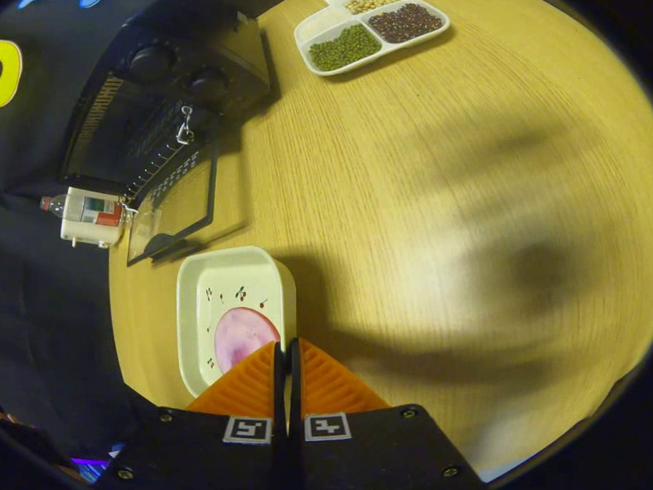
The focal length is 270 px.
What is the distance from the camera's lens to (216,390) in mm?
87

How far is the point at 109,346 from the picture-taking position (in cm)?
81.3

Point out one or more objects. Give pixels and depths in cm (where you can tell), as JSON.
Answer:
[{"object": "cream square plate", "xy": [234, 282]}, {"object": "black electric oven", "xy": [164, 104], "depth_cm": 29.7}]

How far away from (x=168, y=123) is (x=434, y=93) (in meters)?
0.357

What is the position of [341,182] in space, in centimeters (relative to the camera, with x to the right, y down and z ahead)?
(1.2, -5.2, 19.0)

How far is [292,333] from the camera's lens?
142 mm

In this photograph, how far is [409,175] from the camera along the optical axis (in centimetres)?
16.1

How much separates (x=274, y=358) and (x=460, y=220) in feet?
0.436

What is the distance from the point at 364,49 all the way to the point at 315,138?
0.358 feet

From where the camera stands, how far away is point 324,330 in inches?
7.31

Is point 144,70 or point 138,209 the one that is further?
point 138,209

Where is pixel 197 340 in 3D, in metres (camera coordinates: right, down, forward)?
(-0.113, 0.101, 0.205)

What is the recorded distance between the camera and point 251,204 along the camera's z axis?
0.244 metres

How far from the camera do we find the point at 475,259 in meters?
0.135

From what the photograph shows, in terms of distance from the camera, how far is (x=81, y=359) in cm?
65.6

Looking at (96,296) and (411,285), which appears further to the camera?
(96,296)

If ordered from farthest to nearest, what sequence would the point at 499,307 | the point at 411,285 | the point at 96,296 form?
the point at 96,296
the point at 411,285
the point at 499,307

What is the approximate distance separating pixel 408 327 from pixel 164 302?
347mm
